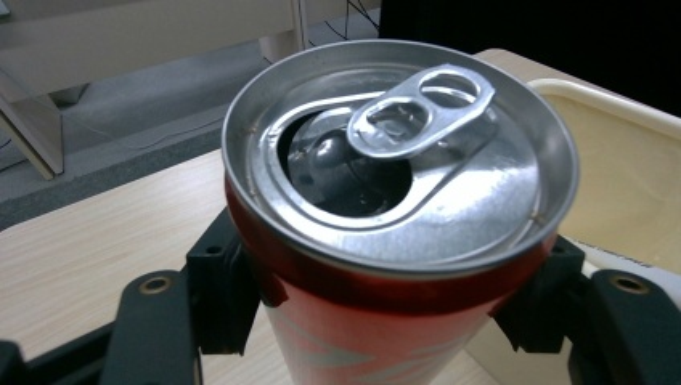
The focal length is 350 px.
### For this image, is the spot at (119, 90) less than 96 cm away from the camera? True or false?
false

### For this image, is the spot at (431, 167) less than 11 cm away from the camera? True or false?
true

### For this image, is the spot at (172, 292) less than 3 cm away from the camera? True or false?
false

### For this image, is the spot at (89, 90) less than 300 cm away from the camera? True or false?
true

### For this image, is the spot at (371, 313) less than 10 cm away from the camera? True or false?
true

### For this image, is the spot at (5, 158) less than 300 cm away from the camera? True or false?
true

